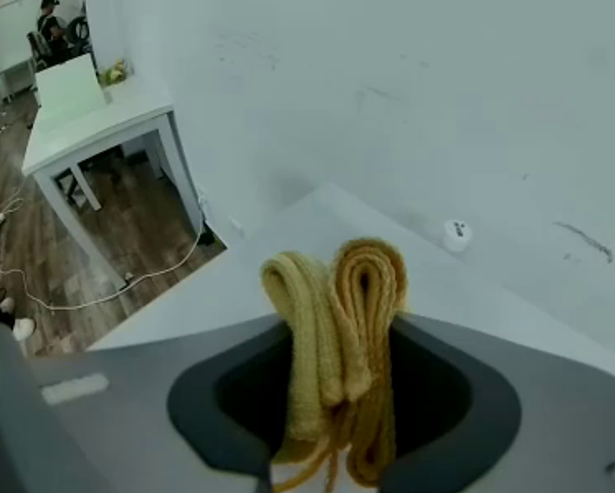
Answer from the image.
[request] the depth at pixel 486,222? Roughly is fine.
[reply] 0.24 m.
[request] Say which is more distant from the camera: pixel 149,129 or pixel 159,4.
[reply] Pixel 149,129.
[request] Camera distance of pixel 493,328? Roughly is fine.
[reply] 0.13 m.
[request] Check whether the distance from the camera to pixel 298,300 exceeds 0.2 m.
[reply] No.
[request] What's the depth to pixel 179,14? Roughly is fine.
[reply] 0.47 m.
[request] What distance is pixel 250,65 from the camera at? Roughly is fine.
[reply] 0.39 m.
